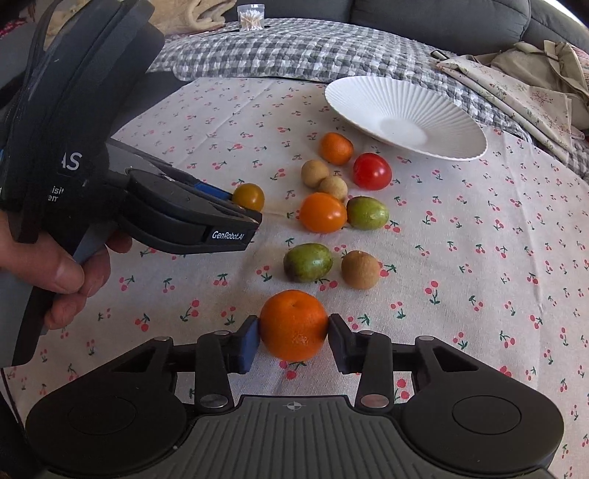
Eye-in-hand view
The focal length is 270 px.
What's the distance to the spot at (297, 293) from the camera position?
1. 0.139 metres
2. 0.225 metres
1.

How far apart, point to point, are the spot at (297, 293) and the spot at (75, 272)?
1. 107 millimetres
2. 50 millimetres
1.

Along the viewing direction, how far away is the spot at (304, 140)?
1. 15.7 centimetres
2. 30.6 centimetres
2.

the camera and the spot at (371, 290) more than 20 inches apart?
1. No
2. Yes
1.

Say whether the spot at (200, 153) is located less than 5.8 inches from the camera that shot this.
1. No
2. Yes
1.

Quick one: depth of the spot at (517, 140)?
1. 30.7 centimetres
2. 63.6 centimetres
1.

